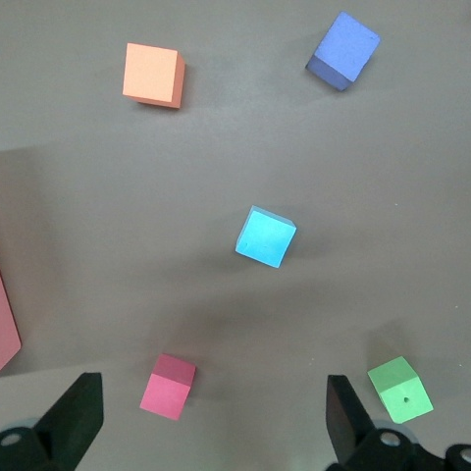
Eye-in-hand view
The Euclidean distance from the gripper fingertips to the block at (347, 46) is 0.428 m.
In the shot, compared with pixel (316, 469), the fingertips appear higher.
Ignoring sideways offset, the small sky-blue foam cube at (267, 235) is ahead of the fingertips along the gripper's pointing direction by 0.332 m.
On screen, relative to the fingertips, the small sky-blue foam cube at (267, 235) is higher.
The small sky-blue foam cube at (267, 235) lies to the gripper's right.
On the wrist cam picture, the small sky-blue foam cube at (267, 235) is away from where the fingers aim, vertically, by 0.039 m up.
